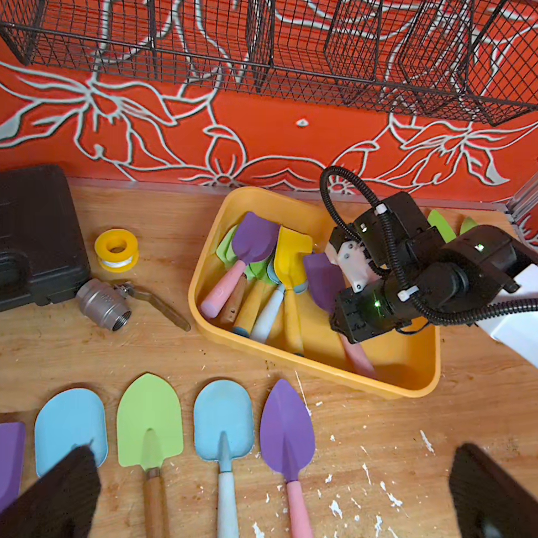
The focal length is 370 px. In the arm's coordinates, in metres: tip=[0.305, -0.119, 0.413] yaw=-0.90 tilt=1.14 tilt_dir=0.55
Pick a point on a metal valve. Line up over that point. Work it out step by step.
Metal valve: at (106, 303)
Where the gripper would land: (184, 536)
Offset right in the image ≈ -0.131 m
Offset up in the image ≈ 0.224 m
Image right, in the arm's axes = (cos(yaw), sin(yaw)) = (cos(-0.90), sin(-0.90)) = (0.622, -0.783)
Image up, in the arm's axes = (-sin(yaw), cos(yaw)) = (0.783, 0.622)
Move = offset right × image right + offset up × image up = -0.131 × (0.622, -0.783) + 0.224 × (0.783, 0.622) = (0.094, 0.242) m
New position = tip + move = (0.305, -0.119) + (0.094, 0.242) = (0.399, 0.123) m
Distance to move = √(0.094² + 0.242²) = 0.260 m
Lined up to begin with (within 0.02 m)? 0.260 ≥ 0.02, so no
